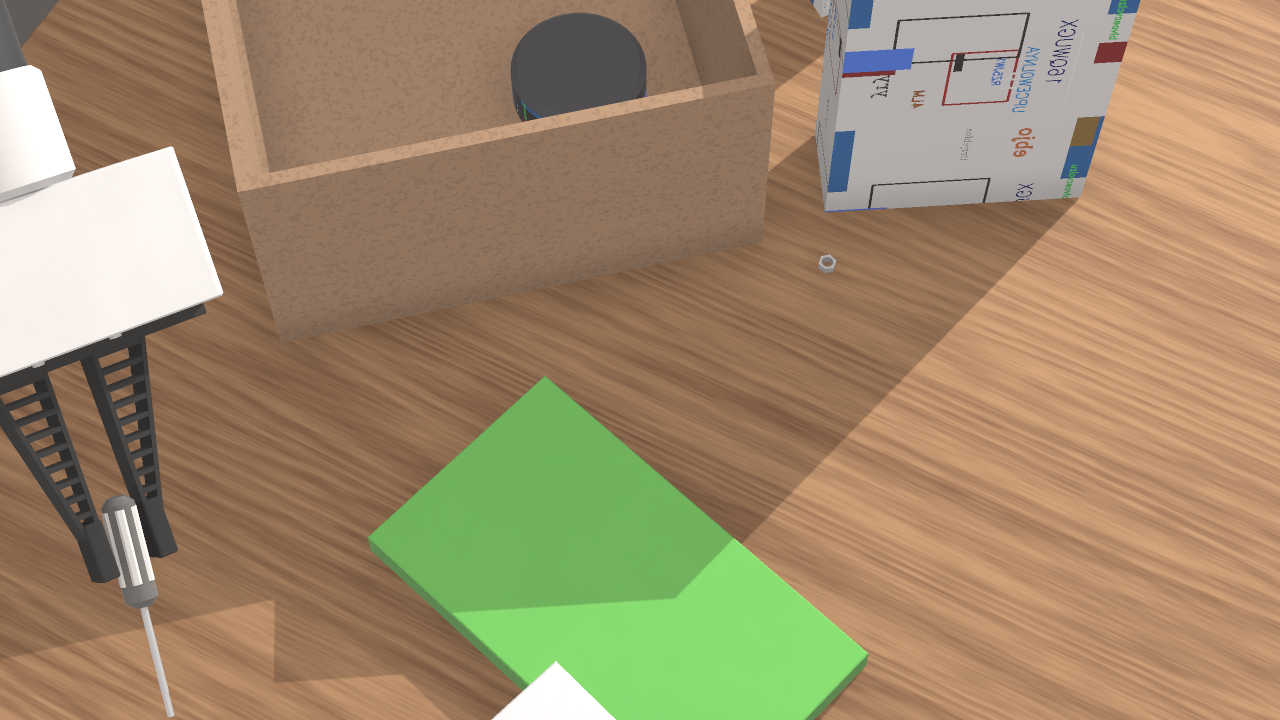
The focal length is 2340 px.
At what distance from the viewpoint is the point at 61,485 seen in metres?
0.932

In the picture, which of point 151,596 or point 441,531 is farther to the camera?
point 441,531

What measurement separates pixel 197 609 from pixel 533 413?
222 mm

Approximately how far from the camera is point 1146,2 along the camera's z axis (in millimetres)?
1528

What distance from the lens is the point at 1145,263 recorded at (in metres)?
1.434

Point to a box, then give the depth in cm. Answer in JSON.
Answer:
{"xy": [608, 577], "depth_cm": 131.5}

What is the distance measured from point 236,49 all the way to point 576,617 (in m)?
0.446

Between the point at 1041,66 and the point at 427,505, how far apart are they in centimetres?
42.9

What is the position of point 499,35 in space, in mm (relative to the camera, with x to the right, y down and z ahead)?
(-91, -210, 1513)

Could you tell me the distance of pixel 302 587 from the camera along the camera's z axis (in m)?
1.335

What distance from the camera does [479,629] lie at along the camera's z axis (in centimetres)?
130.0

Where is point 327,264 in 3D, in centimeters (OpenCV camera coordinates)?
(-18.0, -5.5, 134.5)

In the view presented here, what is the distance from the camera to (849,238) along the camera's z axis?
1.443 metres

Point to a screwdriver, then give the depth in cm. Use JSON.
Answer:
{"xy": [134, 571], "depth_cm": 94.6}

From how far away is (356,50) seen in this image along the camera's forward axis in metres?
1.508

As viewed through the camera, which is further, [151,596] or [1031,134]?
[1031,134]

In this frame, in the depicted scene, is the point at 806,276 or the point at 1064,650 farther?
the point at 806,276

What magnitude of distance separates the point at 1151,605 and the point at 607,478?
1.042 feet

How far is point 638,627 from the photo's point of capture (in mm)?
1301
